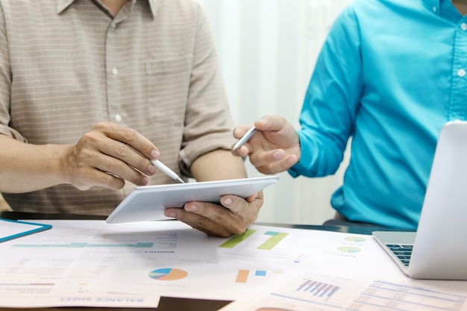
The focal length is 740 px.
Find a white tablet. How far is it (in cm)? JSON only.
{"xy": [180, 195], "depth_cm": 94.0}
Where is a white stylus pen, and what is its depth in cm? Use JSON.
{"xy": [167, 171], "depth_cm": 105.0}
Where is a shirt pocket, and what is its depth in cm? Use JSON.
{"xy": [168, 89], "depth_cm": 140.6}
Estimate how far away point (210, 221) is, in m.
1.037
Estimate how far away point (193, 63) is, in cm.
145.4
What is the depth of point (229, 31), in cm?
188.3
